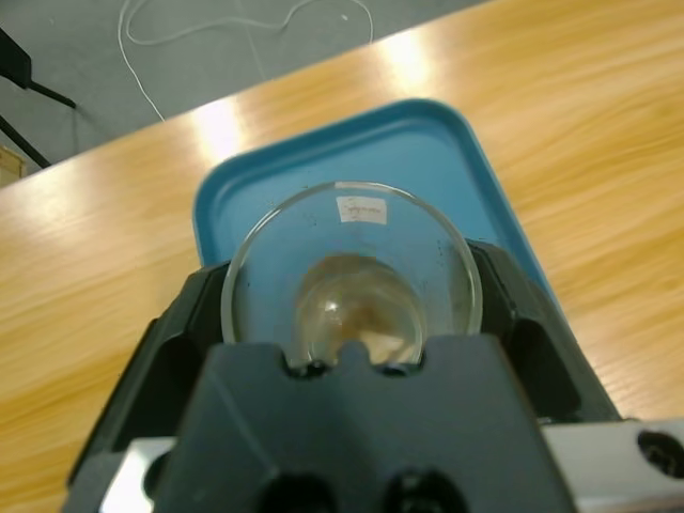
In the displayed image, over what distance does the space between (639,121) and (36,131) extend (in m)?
1.913

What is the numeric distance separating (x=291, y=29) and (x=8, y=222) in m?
1.400

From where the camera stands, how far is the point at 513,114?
0.198 meters

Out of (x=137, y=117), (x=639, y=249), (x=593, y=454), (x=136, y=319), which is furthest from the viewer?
(x=137, y=117)

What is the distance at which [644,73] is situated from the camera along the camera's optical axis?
195mm

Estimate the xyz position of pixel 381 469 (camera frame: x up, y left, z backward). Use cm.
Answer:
(-2.6, -0.4, -4.3)

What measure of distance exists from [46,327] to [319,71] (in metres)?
0.248

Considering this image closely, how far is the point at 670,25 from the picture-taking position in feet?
0.665

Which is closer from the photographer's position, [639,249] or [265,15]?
[639,249]

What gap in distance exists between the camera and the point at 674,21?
8.00 inches

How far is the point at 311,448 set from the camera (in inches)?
1.80

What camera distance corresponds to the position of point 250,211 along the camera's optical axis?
197 mm

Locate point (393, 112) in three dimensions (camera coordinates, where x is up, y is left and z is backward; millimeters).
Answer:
(101, -28, -195)

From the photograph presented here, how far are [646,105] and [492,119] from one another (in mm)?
94

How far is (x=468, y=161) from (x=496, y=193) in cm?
2.8

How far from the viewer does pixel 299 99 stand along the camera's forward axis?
220mm

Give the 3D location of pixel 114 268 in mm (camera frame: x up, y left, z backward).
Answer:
(5, 150, -203)

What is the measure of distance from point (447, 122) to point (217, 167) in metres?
0.142

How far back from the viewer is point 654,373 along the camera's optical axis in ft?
0.502

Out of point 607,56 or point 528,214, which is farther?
point 607,56

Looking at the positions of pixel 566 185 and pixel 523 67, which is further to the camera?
pixel 523 67

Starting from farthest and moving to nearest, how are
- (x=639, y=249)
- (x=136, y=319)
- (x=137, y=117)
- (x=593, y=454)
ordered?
(x=137, y=117), (x=136, y=319), (x=639, y=249), (x=593, y=454)

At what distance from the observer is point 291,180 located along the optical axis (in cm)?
20.0
